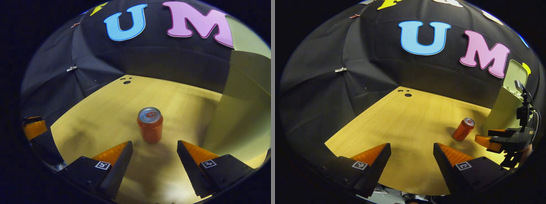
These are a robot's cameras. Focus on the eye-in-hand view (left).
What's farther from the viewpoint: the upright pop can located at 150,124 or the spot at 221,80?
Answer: spot at 221,80
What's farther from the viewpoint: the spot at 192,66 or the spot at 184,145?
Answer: spot at 192,66
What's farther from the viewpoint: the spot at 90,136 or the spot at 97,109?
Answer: spot at 97,109
